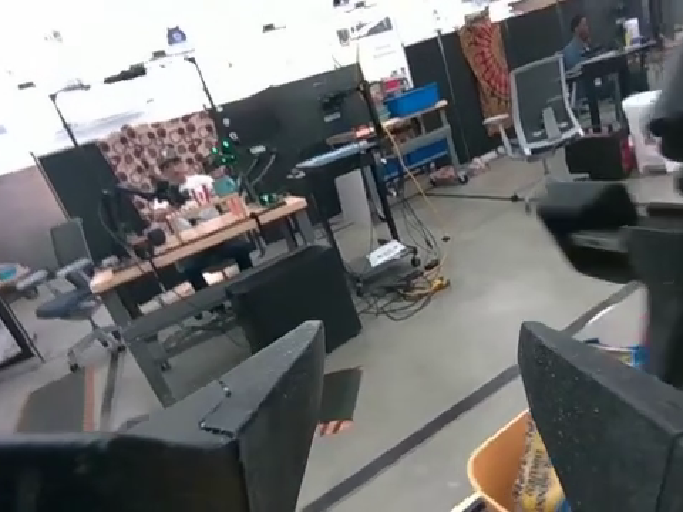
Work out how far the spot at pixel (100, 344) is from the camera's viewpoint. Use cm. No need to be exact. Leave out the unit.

424

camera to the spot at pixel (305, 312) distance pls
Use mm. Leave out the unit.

2537

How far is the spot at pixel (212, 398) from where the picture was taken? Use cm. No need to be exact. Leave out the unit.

7

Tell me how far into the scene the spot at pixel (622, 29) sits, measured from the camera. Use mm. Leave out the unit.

3441

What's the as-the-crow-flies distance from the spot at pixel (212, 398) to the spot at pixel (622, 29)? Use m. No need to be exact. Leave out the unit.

4.43

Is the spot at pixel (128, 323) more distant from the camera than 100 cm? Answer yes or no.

Yes.

